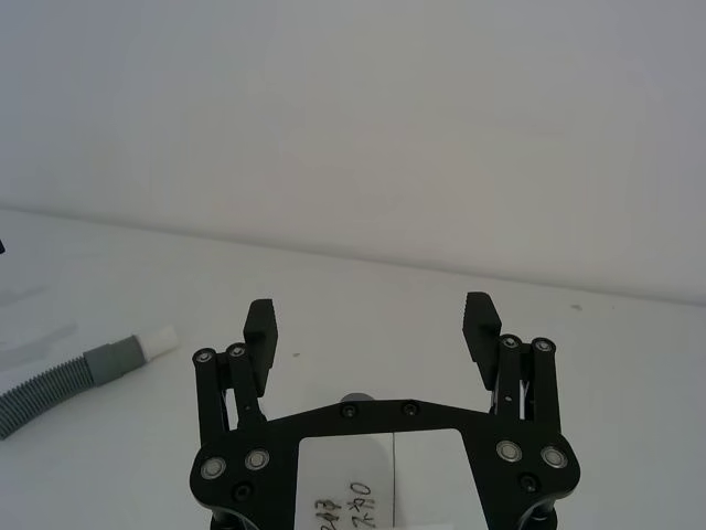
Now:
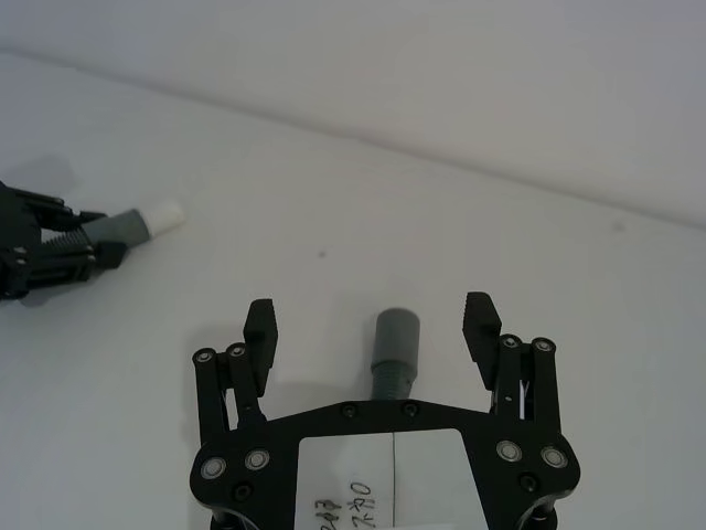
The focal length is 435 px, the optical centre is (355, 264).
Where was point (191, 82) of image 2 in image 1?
[191, 230]
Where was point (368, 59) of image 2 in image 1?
[334, 196]
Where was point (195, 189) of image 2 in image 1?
[190, 317]
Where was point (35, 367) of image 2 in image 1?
[28, 487]
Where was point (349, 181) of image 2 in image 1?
[327, 298]
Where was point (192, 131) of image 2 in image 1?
[190, 270]
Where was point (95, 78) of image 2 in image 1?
[112, 236]
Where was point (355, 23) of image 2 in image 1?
[320, 171]
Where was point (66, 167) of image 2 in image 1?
[80, 309]
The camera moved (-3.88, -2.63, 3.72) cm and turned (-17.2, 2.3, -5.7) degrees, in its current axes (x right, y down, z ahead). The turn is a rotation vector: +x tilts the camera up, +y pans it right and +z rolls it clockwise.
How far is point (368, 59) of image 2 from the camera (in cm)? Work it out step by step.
Match in image 1: (334, 196)
Lens distortion: small
With the camera's turn undone = (334, 196) rotated by (17.2, -2.3, 5.7) degrees = (328, 48)
Disparity in x = 328 − 368 = -40 px
Pixels from centre = 328 − 355 = -27 px
Depth = (focal length × move right − pixels from centre × move ahead) ÷ disparity = (435 × (-3.88) − (-27) × 3.72) ÷ (-40) = (-1687.8 − (-100.44)) ÷ (-40) = -1587.36 ÷ (-40) = 39.7 cm
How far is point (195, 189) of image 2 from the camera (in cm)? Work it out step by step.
Match in image 1: (190, 317)
Lens distortion: small
With the camera's turn undone = (190, 317) rotated by (17.2, -2.3, 5.7) degrees = (169, 167)
Disparity in x = 169 − 195 = -26 px
Pixels from centre = 169 − 355 = -186 px
Depth = (focal length × move right − pixels from centre × move ahead) ÷ disparity = (435 × (-3.88) − (-186) × 3.72) ÷ (-26) = (-1687.8 − (-691.92)) ÷ (-26) = -995.88 ÷ (-26) = 38.3 cm
